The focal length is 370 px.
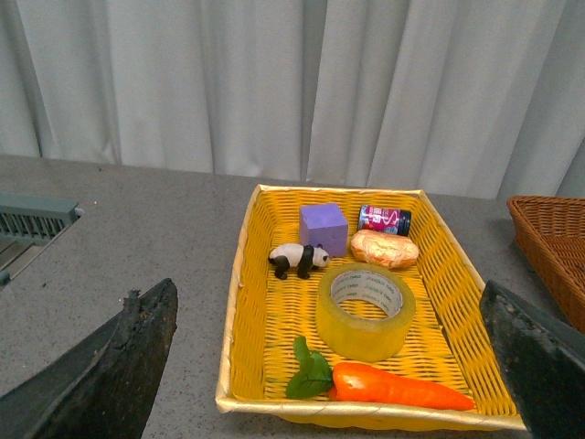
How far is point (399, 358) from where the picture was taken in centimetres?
40.4

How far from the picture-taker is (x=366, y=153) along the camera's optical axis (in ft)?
2.349

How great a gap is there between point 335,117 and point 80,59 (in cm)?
48.3

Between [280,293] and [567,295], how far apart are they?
0.356 metres

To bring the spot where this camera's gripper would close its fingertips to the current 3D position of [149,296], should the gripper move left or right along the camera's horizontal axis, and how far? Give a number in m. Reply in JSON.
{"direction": "left", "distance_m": 0.044}

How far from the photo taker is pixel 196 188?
714 millimetres

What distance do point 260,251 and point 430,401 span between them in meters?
0.274

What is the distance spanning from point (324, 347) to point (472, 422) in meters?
0.168

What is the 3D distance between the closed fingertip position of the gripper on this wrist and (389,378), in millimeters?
286

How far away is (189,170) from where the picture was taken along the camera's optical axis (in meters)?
0.775

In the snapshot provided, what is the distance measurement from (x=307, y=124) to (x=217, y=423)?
0.540 metres

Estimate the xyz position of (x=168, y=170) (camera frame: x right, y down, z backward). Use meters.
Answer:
(-0.262, -0.116, -0.774)

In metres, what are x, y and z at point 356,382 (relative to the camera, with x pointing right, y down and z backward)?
(0.060, 0.145, -0.335)

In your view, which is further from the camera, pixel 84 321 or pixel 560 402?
pixel 84 321

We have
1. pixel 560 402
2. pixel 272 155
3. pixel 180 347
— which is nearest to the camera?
pixel 560 402

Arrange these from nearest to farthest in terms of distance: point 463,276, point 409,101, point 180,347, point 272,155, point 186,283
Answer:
point 180,347 < point 463,276 < point 186,283 < point 409,101 < point 272,155

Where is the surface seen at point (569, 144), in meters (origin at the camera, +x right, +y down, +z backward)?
(0.517, -0.150, -0.675)

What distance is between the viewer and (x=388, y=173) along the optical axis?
0.724 metres

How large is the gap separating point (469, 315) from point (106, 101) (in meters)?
0.742

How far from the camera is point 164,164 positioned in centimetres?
77.2

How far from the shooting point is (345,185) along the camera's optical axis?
29.74 inches

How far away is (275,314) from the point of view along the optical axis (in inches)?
17.52

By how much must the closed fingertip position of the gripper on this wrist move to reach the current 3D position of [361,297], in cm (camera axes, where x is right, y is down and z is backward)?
(7.9, 7.5, -36.9)

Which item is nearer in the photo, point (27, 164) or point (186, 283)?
point (186, 283)

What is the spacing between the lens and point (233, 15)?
613 mm

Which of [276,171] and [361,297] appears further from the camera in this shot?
[276,171]

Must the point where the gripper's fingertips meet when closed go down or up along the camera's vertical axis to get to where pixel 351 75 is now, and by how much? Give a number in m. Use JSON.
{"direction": "up", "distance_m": 0.277}
